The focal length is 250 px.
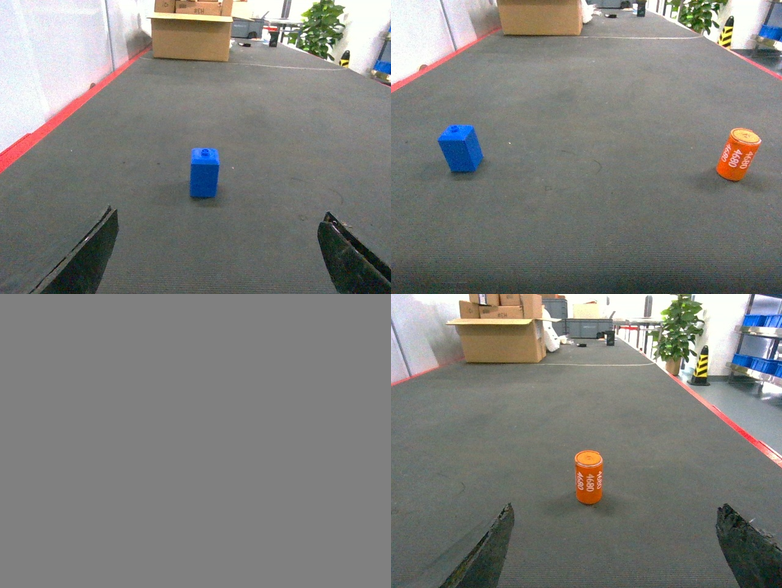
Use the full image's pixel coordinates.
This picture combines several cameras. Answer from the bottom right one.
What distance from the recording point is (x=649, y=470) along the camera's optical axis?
48.9cm

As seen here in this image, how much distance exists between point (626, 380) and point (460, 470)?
0.85 metres

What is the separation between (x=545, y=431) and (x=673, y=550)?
1.445 feet

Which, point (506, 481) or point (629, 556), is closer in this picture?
point (629, 556)

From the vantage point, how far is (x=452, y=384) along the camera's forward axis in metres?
1.06

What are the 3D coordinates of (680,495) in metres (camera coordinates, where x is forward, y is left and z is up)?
(0.421, -0.157, -0.085)

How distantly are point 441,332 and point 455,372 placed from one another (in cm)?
40.2

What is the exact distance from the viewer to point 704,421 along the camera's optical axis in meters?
0.71

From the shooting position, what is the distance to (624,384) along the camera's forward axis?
3.462 ft

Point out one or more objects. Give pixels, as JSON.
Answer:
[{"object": "shelf", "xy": [756, 374]}]

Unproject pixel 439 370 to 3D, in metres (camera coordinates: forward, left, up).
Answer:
(1.298, 0.808, 0.407)

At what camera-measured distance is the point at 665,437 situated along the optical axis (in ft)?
2.04

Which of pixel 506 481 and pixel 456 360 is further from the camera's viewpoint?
pixel 456 360

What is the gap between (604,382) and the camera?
108.6 cm

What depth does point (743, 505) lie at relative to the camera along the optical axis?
0.40 meters

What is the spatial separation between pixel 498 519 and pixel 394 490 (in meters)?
0.47

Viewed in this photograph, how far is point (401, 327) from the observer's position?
1.16 m

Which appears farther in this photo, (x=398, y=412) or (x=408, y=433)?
(x=398, y=412)
